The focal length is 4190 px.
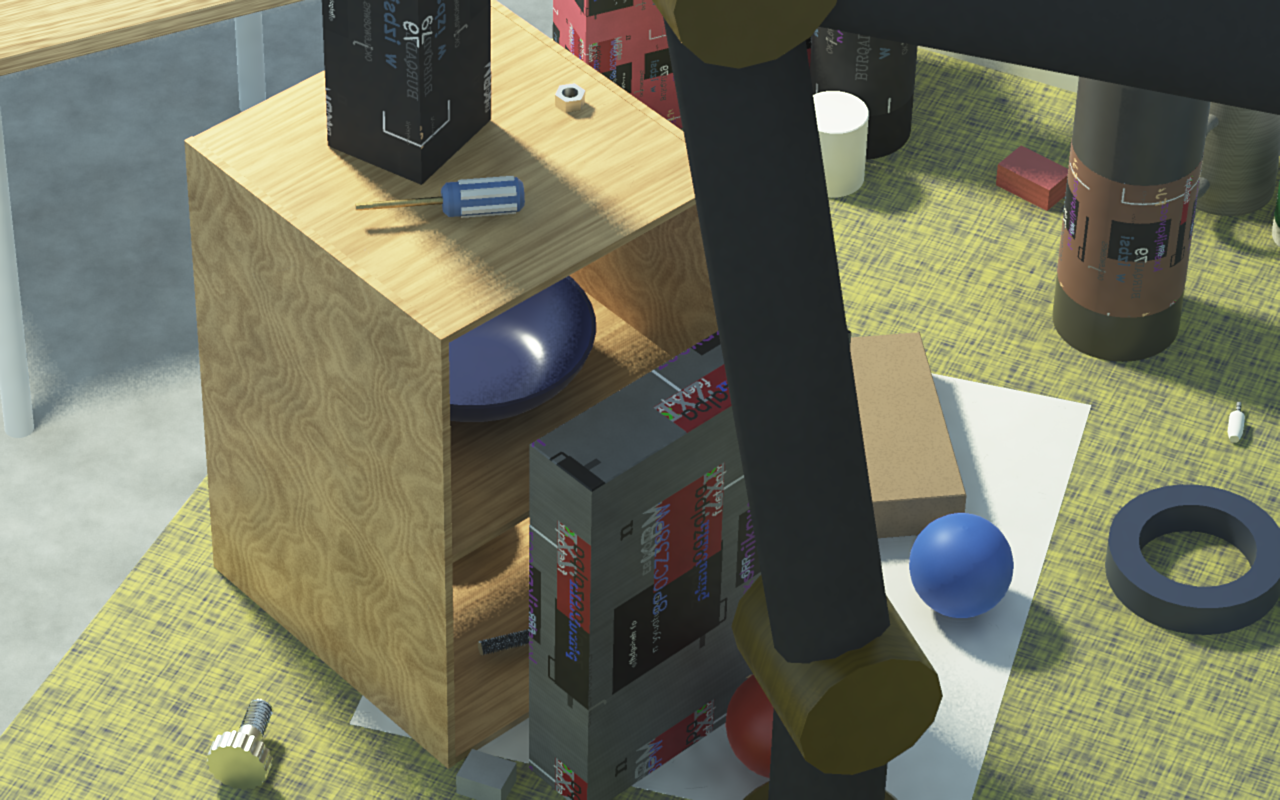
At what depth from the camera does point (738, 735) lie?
2.55 m

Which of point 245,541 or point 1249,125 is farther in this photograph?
point 1249,125

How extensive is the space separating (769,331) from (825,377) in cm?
5.1

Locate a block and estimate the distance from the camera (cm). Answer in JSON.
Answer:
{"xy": [486, 777], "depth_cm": 255.1}

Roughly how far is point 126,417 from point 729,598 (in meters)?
1.59

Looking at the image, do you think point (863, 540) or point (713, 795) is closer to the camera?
point (863, 540)

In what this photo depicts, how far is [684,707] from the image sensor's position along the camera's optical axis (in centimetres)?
256.4

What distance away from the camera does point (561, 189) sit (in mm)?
2443

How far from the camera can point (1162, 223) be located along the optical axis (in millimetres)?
2792

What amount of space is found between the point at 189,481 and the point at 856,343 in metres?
1.28

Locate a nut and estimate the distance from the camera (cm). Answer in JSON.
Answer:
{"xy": [570, 98], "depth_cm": 249.3}

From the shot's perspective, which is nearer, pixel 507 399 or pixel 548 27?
pixel 507 399

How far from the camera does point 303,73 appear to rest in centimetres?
443.4

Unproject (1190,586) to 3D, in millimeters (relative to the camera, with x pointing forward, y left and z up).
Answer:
(2674, -351, -119)

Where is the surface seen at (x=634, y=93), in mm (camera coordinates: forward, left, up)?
(3011, 4, 220)

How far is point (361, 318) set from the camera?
7.880ft

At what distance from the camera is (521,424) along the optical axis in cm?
254.7

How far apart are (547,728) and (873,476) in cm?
32.1

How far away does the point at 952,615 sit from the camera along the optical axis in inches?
104.77
